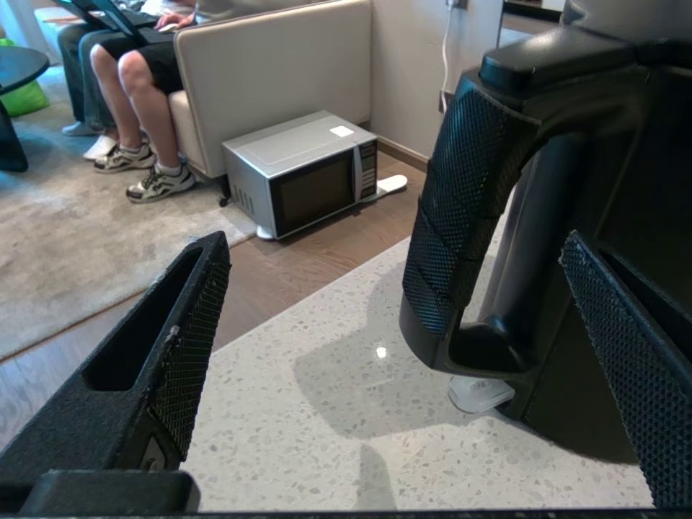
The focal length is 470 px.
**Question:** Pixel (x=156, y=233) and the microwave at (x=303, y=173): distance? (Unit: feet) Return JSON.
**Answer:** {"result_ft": 2.0}

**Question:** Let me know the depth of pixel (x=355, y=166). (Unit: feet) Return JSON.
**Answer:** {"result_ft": 5.5}

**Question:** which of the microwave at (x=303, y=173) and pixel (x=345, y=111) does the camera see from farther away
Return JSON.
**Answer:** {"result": "pixel (x=345, y=111)"}

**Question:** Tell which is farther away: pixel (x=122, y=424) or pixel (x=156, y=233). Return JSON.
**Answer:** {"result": "pixel (x=156, y=233)"}

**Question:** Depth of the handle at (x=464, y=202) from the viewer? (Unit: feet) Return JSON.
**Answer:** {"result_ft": 0.5}

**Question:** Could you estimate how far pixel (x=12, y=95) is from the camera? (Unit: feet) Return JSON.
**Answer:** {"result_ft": 8.1}

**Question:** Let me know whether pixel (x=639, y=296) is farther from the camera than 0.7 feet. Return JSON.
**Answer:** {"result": false}

